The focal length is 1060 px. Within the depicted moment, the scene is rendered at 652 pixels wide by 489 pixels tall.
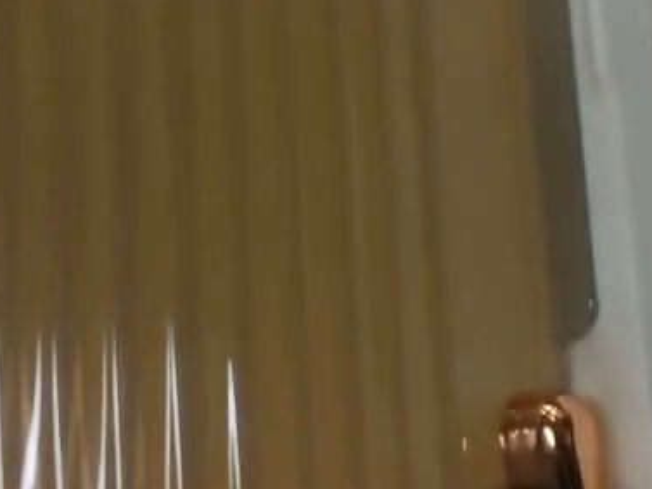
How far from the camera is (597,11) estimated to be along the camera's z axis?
0.18m

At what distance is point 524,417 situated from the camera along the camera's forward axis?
16.2cm

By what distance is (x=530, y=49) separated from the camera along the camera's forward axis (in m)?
0.18

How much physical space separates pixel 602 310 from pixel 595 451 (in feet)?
0.07

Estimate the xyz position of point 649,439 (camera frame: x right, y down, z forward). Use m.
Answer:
(0.049, 0.030, 0.159)

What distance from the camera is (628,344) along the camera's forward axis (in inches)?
6.42

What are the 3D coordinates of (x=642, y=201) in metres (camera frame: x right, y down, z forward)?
(0.052, -0.007, 0.173)

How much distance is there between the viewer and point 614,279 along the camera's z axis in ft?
0.55

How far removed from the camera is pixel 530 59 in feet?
0.60

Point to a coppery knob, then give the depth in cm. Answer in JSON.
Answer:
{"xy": [545, 424], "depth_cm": 16.0}

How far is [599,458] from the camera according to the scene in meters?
0.16

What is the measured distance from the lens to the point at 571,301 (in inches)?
6.68

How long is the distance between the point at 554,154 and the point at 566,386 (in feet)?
0.13
